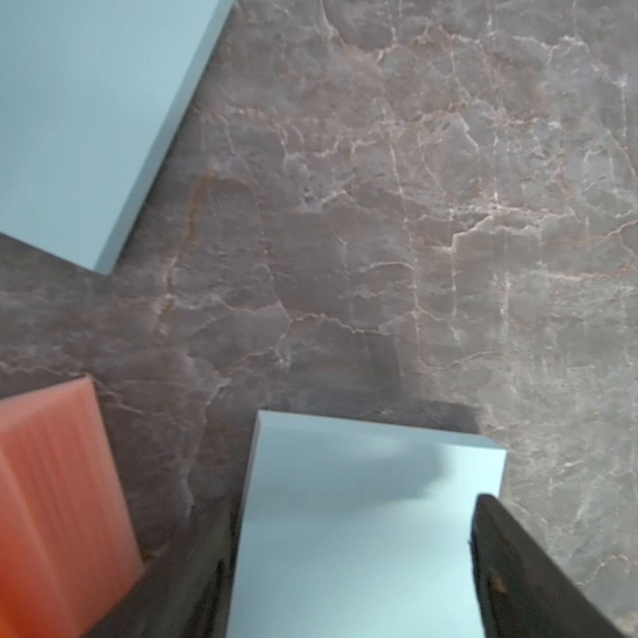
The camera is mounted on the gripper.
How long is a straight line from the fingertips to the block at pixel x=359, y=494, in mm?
6mm

